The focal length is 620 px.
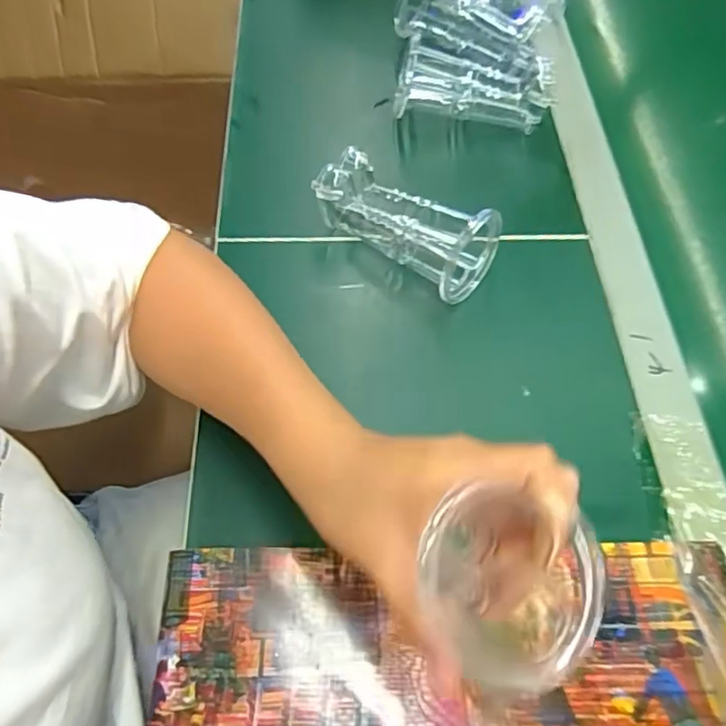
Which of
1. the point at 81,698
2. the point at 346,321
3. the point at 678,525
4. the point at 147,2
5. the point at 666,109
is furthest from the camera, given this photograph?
the point at 666,109

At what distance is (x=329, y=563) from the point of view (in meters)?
0.361

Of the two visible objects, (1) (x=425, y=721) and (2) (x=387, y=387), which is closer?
(1) (x=425, y=721)

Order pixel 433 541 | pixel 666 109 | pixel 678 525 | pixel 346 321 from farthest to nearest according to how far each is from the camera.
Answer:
pixel 666 109 → pixel 346 321 → pixel 678 525 → pixel 433 541

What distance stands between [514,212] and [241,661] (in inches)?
16.66

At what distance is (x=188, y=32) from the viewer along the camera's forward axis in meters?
0.763

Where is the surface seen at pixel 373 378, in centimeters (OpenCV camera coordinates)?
(0.7, 1.1, 45.0)

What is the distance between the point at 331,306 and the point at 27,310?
0.685 feet

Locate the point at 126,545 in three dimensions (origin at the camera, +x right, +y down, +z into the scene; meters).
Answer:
(-0.188, 0.144, 0.489)

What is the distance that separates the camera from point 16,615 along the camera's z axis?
0.284m

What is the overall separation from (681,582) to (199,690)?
278 millimetres

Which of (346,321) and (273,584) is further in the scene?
(346,321)

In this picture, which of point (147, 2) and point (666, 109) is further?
point (666, 109)

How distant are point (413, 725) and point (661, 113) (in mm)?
1609

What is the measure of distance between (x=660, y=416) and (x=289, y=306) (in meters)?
0.268

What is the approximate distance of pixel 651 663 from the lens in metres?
0.345

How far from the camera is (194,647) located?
1.097ft

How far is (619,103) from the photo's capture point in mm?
1577

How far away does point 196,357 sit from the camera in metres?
0.354

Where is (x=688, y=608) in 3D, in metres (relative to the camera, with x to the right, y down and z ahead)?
(0.186, 0.140, 0.359)

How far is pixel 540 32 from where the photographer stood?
58.2cm

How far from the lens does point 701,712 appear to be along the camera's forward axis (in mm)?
334

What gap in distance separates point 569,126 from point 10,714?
56.6 centimetres
